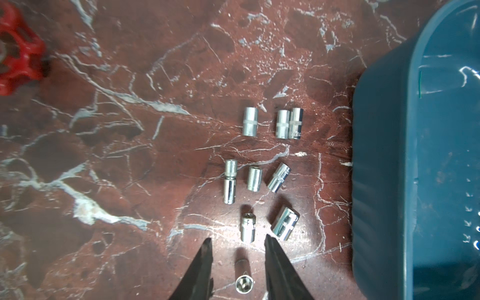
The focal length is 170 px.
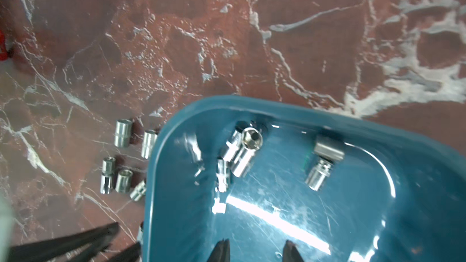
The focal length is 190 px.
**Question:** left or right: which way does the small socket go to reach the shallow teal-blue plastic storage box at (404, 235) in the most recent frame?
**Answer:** Right

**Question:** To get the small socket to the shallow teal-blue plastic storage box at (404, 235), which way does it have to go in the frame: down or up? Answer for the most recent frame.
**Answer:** Down

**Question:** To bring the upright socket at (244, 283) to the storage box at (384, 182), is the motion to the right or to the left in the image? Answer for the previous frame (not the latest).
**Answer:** Right

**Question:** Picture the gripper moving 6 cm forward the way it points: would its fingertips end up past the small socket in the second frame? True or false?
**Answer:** False

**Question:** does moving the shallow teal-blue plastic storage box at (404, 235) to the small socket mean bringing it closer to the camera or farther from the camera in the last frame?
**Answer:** Farther

